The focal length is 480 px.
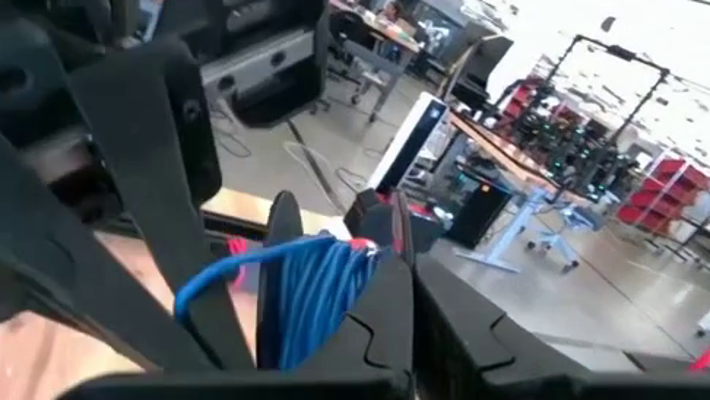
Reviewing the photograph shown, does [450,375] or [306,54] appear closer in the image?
[450,375]

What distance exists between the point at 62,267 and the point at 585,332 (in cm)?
373.9

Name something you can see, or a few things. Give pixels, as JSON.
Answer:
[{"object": "blue cords", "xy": [311, 295]}]

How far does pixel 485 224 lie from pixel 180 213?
353.8cm

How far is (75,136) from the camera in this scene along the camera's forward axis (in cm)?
12.0

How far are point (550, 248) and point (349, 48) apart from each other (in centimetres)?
276.5

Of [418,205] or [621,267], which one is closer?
[418,205]

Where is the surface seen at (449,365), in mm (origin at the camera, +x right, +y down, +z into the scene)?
(14, 24, 69)

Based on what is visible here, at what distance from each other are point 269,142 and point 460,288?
3383mm

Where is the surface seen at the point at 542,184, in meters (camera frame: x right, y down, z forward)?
(1.253, -0.104, 3.117)

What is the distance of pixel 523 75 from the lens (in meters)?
3.898

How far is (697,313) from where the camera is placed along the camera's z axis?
194.18 inches

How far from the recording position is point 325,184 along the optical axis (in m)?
3.202

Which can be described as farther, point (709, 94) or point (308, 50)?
point (709, 94)

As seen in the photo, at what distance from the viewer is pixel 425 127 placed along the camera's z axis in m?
2.542

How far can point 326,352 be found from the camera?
0.204ft

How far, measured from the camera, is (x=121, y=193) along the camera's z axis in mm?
102

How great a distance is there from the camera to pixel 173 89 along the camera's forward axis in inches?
4.64
